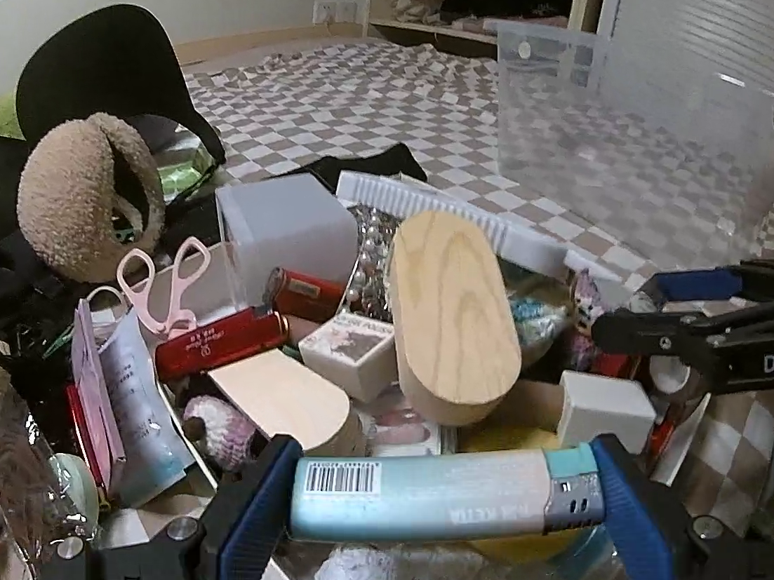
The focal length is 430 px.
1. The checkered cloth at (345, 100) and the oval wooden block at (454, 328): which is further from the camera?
checkered cloth
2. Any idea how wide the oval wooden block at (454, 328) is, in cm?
4.6
